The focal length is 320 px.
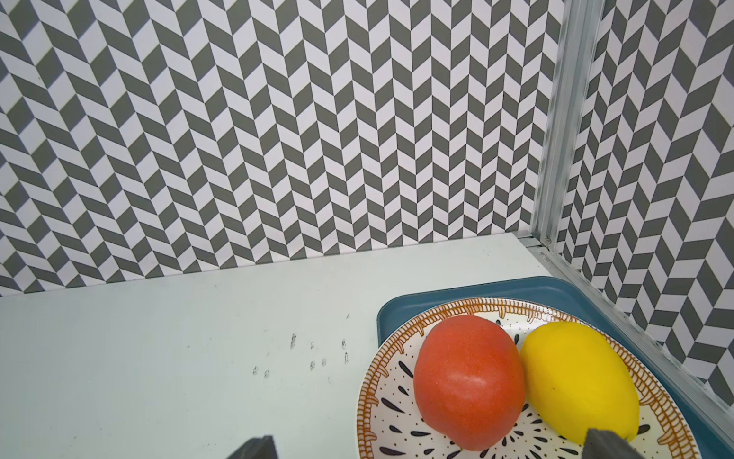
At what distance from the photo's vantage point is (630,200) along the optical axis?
1.182 ft

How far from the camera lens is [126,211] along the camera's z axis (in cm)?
44.5

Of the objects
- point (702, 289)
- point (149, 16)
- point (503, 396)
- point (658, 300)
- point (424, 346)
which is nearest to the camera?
point (503, 396)

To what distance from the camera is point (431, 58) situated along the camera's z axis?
41.1cm

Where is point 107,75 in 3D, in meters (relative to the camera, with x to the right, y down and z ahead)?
(-0.283, -0.156, 0.384)

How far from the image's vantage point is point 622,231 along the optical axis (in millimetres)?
372

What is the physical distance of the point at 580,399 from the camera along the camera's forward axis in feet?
0.571

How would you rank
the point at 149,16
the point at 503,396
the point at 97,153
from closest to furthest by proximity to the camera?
the point at 503,396 → the point at 149,16 → the point at 97,153

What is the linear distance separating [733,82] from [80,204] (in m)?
0.699

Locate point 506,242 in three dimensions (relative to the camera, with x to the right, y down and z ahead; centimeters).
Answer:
(21.2, 2.0, 46.5)

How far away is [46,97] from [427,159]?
1.465ft

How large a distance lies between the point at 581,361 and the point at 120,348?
1.371 feet

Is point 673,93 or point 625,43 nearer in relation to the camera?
point 673,93

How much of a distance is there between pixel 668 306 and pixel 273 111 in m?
0.500

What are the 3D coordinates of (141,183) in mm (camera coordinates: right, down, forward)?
(-287, -53, 434)

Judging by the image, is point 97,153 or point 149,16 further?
point 97,153

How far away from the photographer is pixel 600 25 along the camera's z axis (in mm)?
387

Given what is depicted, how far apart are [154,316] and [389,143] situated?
0.352 m

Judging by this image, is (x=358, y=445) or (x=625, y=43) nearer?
(x=358, y=445)

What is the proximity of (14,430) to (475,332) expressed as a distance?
36.7 cm

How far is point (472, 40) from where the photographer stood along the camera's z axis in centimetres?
40.7

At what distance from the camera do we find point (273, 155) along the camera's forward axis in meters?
0.436

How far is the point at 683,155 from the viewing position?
296 millimetres
